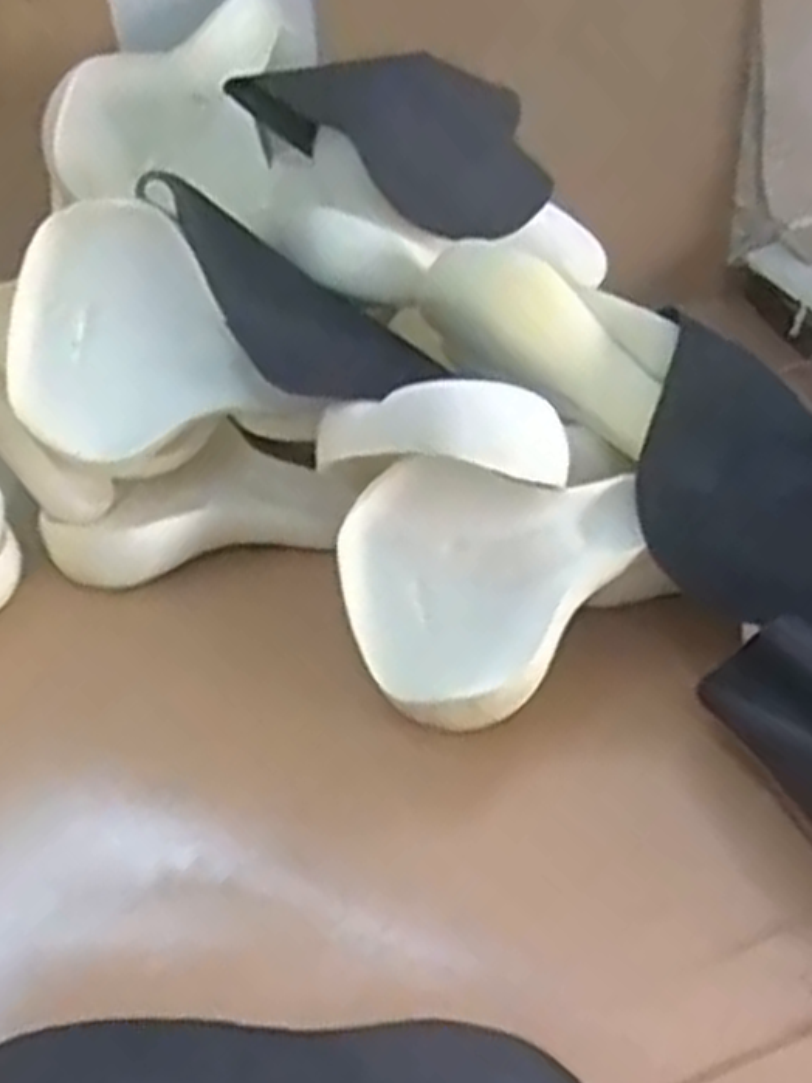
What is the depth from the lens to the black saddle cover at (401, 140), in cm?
97.9
